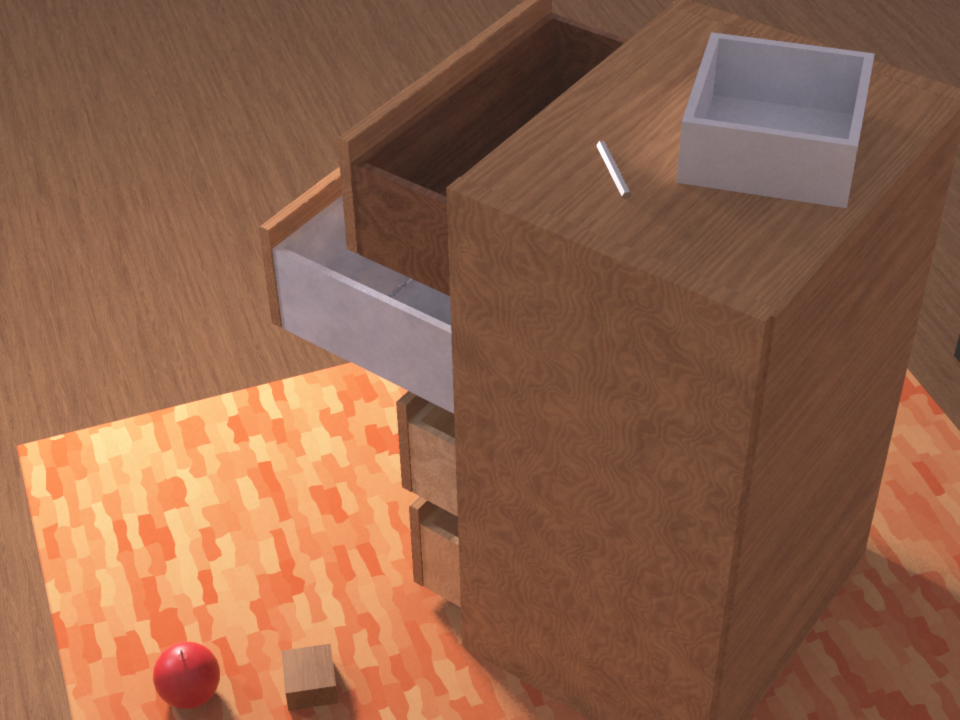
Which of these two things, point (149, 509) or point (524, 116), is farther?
point (149, 509)

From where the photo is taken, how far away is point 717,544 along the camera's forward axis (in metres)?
1.306

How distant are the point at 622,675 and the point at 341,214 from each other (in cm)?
52.4

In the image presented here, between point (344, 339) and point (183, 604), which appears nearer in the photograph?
point (344, 339)

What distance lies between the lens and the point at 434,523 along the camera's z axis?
1.632 m

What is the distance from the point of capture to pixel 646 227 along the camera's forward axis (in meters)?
1.215

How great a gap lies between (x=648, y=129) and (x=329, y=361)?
1.975 metres

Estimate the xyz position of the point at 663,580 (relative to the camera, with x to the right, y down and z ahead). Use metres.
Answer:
(0.160, 0.192, 1.379)

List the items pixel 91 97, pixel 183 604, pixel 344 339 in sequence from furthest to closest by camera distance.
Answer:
pixel 91 97 → pixel 183 604 → pixel 344 339

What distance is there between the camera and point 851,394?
1.408 m

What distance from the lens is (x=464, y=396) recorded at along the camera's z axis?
1.401m

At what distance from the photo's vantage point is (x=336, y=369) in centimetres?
197.3

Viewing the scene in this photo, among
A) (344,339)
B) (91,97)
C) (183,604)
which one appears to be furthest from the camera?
(91,97)

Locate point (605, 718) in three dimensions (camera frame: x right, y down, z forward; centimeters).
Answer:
(12.4, 35.5, 156.5)

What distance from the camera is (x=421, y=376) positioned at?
4.836 ft

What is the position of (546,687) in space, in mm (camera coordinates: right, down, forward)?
(67, 331, 1599)

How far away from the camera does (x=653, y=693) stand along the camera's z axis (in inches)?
58.61

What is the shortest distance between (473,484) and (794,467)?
30.3 centimetres

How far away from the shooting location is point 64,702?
261.6 cm

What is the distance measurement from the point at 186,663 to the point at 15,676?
1216 millimetres

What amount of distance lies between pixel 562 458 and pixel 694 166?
0.285 meters

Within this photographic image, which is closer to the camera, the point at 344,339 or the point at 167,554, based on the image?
the point at 344,339

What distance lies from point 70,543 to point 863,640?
2.856 feet
